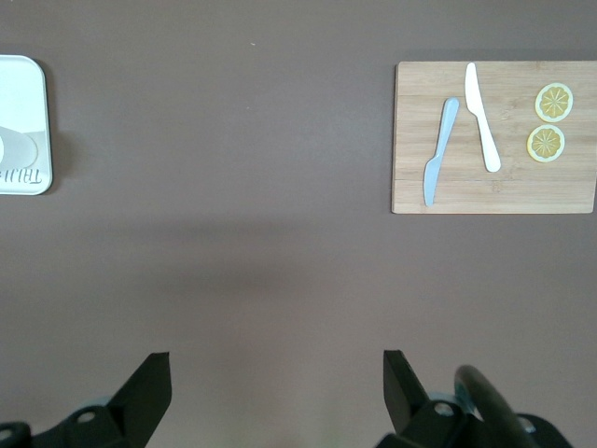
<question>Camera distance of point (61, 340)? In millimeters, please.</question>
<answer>I'd estimate 648 millimeters.</answer>
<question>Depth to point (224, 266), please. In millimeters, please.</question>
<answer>Approximately 626 millimeters.</answer>
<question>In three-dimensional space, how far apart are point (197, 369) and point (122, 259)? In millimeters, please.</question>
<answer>Straight line: 238 millimeters.</answer>
